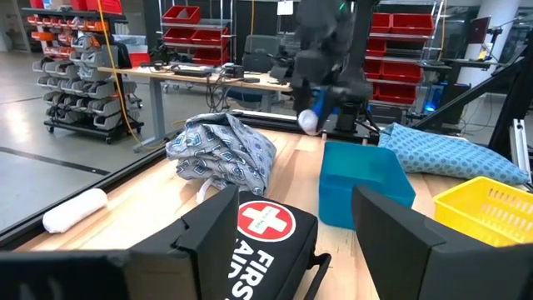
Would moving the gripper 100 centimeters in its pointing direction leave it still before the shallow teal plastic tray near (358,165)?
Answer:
nope
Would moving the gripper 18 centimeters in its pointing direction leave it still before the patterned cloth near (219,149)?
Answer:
yep
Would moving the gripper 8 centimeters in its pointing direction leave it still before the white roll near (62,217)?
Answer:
yep
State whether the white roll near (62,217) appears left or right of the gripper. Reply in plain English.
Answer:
The white roll near (62,217) is positioned to the gripper's left.
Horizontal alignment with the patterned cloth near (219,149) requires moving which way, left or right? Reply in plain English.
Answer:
Aligning the TCP with the patterned cloth near (219,149) requires a shift to the left.
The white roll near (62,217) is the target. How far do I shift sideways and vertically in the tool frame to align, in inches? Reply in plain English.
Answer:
The sideways and vertical offset from the gripper's axis to the white roll near (62,217) is 10.8 inches left and 5.4 inches down.
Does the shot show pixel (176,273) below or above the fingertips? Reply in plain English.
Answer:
In the shot, pixel (176,273) is below the fingertips.
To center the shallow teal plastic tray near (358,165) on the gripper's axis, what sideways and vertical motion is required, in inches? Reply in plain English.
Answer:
The sideways and vertical offset from the gripper's axis to the shallow teal plastic tray near (358,165) is 6.4 inches right and 5.7 inches down.
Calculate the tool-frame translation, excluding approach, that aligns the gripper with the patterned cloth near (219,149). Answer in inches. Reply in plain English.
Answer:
The in-plane displacement from the gripper axis to the patterned cloth near (219,149) amounts to 3.6 inches left and 3.5 inches down.
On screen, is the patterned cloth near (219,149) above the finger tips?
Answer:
Yep.
